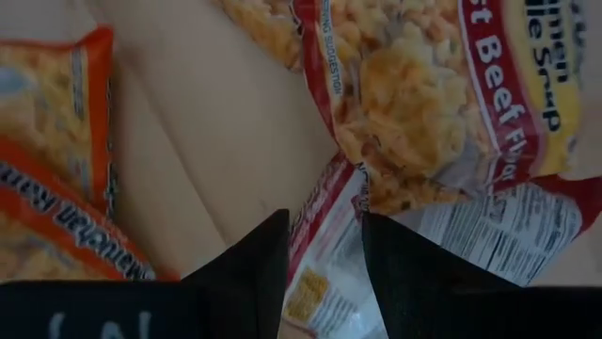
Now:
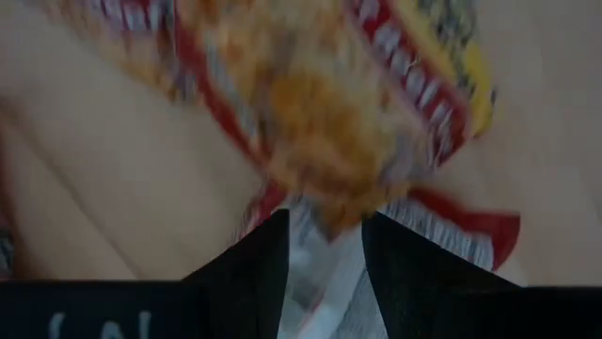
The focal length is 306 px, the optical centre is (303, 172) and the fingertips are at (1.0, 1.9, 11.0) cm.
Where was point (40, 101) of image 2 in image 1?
[162, 54]
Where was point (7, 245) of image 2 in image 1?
[114, 186]
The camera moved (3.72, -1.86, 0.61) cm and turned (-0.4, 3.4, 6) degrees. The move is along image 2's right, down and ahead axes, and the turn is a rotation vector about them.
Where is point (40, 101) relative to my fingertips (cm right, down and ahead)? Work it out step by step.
Match in image 1: (162, 54)
Lens distortion: small
Corrected for the turn = (162, 54) rotated by (0.4, -3.4, -6) degrees = (127, 65)
Parallax in x = 127 - 40 = 87 px
Pixels from centre = 127 - 303 = -176 px
Depth = (focal length * move right - pixels from centre * move ahead) / parallax = (306 * 3.72 - (-176) * 0.61) / 87 = (1138.32 - (-107.36)) / 87 = 1245.68 / 87 = 14.3 cm
Right of the camera: about -12.5 cm
Down from the camera: about -3.4 cm
Offset = (right, down, depth) - fingertips = (-12.5, -3.4, 14.3) - (1.0, 1.9, 11.0) = (-13.5, -5.3, 3.3) cm
Between the fingers? no
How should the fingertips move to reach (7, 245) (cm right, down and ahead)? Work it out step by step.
Match in image 1: (114, 186)
Lens distortion: small
Corrected for the turn = (114, 186) rotated by (0.4, -3.4, -6) degrees = (91, 206)
Parallax in x = 91 - 7 = 84 px
Pixels from centre = 91 - 303 = -212 px
Depth = (focal length * move right - pixels from centre * move ahead) / parallax = (306 * 3.72 - (-212) * 0.61) / 84 = (1138.32 - (-129.32)) / 84 = 1267.64 / 84 = 15.1 cm
Right of the camera: about -14.8 cm
Down from the camera: about 3.7 cm
Offset = (right, down, depth) - fingertips = (-14.8, 3.7, 15.1) - (1.0, 1.9, 11.0) = (-15.8, 1.8, 4.1) cm
Between the fingers? no
